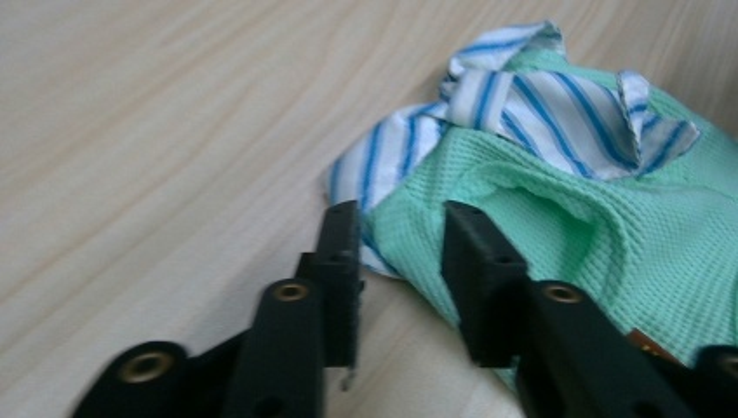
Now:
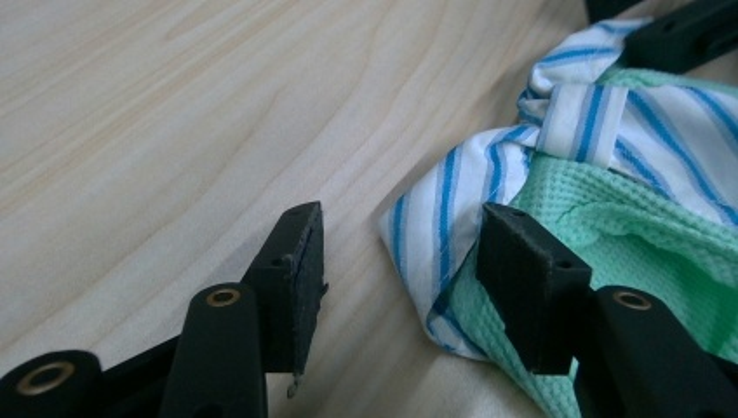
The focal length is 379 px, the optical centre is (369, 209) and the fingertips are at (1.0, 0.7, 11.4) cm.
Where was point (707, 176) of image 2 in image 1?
[567, 139]
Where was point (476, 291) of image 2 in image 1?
[392, 227]
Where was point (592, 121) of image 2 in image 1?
[485, 98]
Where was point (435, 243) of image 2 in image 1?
[359, 189]
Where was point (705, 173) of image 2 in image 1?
[566, 137]
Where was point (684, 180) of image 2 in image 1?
[550, 142]
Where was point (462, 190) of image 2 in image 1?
[384, 150]
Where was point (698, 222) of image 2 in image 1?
[556, 171]
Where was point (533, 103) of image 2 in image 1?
[448, 85]
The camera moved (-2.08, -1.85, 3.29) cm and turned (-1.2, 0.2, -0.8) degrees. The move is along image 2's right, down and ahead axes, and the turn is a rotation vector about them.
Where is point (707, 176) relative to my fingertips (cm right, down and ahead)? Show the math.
Same point in image 1: (567, 139)
Lens distortion: small
With the camera's turn undone = (567, 139) rotated by (1.2, -0.2, 0.8) degrees = (567, 134)
Shift in x = 567 - 707 = -140 px
Pixels from centre = 567 - 369 = 198 px
Depth = (focal length * move right - pixels from centre * move ahead) / shift = (379 * (-2.08) - 198 * 3.29) / (-140) = (-788.32 - 651.42) / (-140) = -1439.74 / (-140) = 10.3 cm
Right of the camera = (x - centre x) * depth / focal length = (707 - 369) * 10.3 / 379 = 9.2 cm
Down from the camera = (y - centre y) * depth / focal length = (176 - 209) * 10.3 / 379 = -0.9 cm
Offset = (right, down, depth) - fingertips = (9.2, -0.9, 10.3) - (1.0, 0.7, 11.4) = (8.2, -1.6, -1.1) cm
Between the fingers? no
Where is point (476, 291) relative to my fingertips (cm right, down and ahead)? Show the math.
Same point in image 1: (392, 227)
Lens distortion: small
With the camera's turn undone = (392, 227) rotated by (1.2, -0.2, 0.8) degrees = (390, 219)
Shift in x = 390 - 476 = -86 px
Pixels from centre = 390 - 369 = 21 px
Depth = (focal length * move right - pixels from centre * move ahead) / shift = (379 * (-2.08) - 21 * 3.29) / (-86) = (-788.32 - 69.09) / (-86) = -857.41 / (-86) = 10.0 cm
Right of the camera = (x - centre x) * depth / focal length = (476 - 369) * 10.0 / 379 = 2.8 cm
Down from the camera = (y - centre y) * depth / focal length = (291 - 209) * 10.0 / 379 = 2.2 cm
Offset = (right, down, depth) - fingertips = (2.8, 2.2, 10.0) - (1.0, 0.7, 11.4) = (1.8, 1.5, -1.4) cm
Between the fingers? yes
